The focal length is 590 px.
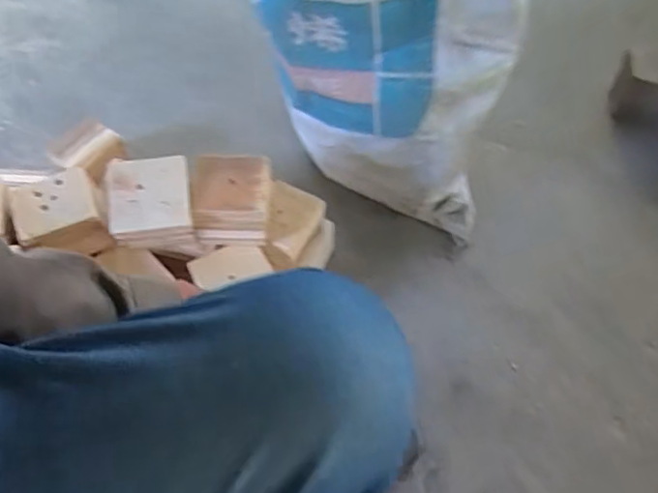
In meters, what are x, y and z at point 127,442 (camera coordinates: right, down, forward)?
(-0.104, 0.101, 0.302)

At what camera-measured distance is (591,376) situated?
871 mm

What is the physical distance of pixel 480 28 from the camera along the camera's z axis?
762 millimetres

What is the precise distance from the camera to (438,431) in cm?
78.6

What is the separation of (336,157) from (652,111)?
27.50 inches

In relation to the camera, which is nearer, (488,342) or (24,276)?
(24,276)

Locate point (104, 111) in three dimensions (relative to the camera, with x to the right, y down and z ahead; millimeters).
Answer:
(-454, -274, 1192)

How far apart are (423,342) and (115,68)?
84.7 centimetres

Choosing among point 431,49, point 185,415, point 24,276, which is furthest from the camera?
point 431,49

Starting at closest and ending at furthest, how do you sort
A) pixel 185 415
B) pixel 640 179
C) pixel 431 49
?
pixel 185 415, pixel 431 49, pixel 640 179

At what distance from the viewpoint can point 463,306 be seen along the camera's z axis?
0.894m

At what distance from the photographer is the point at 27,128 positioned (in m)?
1.086

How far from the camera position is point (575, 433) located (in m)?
0.813

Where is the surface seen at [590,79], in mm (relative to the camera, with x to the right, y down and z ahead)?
(535, -341, 1201)

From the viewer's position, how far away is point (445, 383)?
82.2cm

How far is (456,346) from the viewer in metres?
0.859

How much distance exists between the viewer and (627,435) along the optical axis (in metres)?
0.824

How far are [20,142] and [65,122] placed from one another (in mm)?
96

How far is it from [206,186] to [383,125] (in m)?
0.287

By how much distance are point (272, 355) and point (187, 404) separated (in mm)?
50

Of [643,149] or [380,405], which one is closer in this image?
[380,405]

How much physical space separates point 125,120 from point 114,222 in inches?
22.18

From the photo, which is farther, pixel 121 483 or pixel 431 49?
pixel 431 49
